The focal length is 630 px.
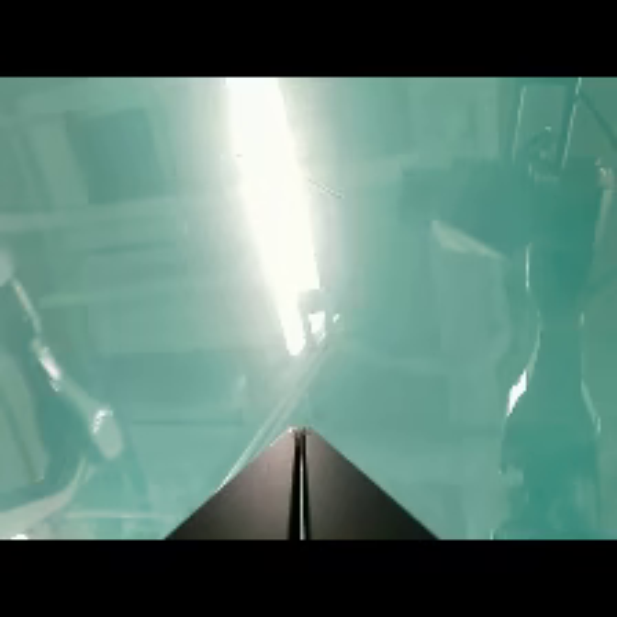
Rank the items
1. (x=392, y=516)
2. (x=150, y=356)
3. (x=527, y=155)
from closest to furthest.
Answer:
1. (x=392, y=516)
2. (x=527, y=155)
3. (x=150, y=356)

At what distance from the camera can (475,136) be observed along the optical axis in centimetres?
24.8

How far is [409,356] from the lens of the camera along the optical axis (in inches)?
11.58

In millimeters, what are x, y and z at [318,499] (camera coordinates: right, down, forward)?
(10, 31, 124)

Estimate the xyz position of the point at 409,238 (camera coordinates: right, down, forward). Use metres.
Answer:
(0.061, -0.045, 0.271)

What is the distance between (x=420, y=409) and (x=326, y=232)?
0.10m

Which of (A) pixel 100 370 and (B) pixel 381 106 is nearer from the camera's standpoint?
(B) pixel 381 106

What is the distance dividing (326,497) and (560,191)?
18.4 centimetres

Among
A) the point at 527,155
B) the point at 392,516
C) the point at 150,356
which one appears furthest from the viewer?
the point at 150,356

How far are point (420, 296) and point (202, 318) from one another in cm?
10.8

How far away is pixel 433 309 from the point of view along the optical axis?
28.1 cm

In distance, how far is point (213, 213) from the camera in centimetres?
29.3

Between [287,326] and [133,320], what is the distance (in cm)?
8.4

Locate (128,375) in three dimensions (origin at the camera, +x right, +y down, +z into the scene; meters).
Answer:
(-0.077, 0.018, 0.348)

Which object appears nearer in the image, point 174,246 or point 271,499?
point 271,499

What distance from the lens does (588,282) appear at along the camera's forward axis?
0.847 ft

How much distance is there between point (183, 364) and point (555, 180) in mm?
194

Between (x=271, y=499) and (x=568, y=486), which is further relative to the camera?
(x=568, y=486)

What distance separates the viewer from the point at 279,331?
1.013 ft

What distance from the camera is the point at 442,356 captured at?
290mm

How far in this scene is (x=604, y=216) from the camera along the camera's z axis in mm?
247

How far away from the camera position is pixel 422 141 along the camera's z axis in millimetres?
254

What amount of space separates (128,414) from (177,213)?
125 millimetres
